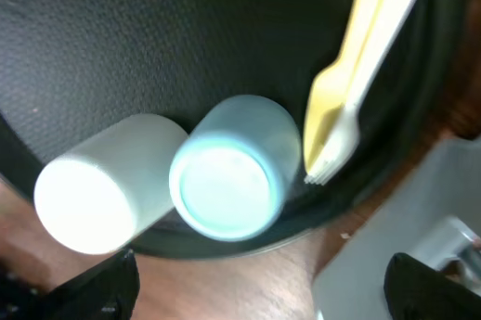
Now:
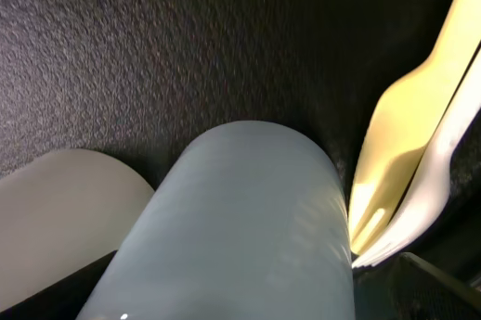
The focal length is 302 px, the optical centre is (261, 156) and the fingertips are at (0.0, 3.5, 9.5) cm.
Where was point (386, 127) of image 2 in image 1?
[318, 96]
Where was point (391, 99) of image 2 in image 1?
[319, 81]
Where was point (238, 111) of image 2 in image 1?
[239, 89]
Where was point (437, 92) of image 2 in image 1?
[344, 77]
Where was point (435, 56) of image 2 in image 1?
[339, 57]
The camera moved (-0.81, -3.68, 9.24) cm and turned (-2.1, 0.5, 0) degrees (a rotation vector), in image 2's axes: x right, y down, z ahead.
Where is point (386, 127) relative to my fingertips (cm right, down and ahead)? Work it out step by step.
Same point in image 1: (318, 96)
Lens distortion: small
With the camera's turn undone = (318, 96) rotated by (2.1, -0.5, 0) degrees = (316, 85)
Shift in x = 316 - 386 = -70 px
Pixels from centre = 316 - 261 = 55 px
Depth = (focal length * move right - pixels from centre * move ahead) / shift = (302 * (-0.81) - 55 * 9.24) / (-70) = (-244.62 - 508.2) / (-70) = -752.82 / (-70) = 10.8 cm
Right of the camera = (x - centre x) * depth / focal length = (386 - 261) * 10.8 / 302 = 4.5 cm
Down from the camera = (y - centre y) * depth / focal length = (127 - 156) * 10.8 / 302 = -1.0 cm
Offset = (right, down, depth) - fingertips = (4.5, -1.0, 10.8) - (0.0, 3.5, 9.5) = (4.5, -4.5, 1.3) cm
Between the fingers? no
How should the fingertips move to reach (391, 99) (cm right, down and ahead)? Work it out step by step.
Same point in image 1: (319, 81)
Lens distortion: small
With the camera's turn undone = (319, 81) rotated by (2.1, -0.5, 0) degrees = (317, 69)
Shift in x = 317 - 391 = -74 px
Pixels from centre = 317 - 261 = 56 px
Depth = (focal length * move right - pixels from centre * move ahead) / shift = (302 * (-0.81) - 56 * 9.24) / (-74) = (-244.62 - 517.44) / (-74) = -762.06 / (-74) = 10.3 cm
Right of the camera = (x - centre x) * depth / focal length = (391 - 261) * 10.3 / 302 = 4.4 cm
Down from the camera = (y - centre y) * depth / focal length = (99 - 156) * 10.3 / 302 = -1.9 cm
Offset = (right, down, depth) - fingertips = (4.4, -1.9, 10.3) - (0.0, 3.5, 9.5) = (4.4, -5.4, 0.8) cm
Between the fingers? no
